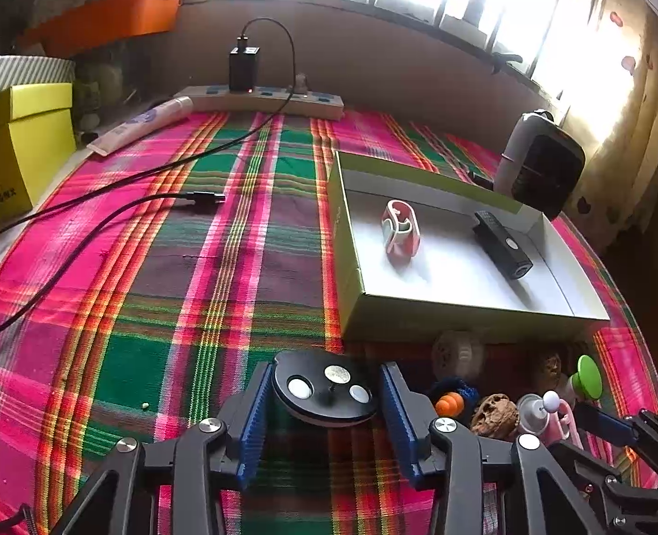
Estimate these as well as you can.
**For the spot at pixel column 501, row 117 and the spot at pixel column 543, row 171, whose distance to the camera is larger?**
the spot at pixel column 501, row 117

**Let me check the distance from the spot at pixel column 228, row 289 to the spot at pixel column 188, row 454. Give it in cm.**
roughly 10.1 centimetres

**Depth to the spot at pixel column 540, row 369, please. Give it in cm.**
roughly 13.5 centimetres

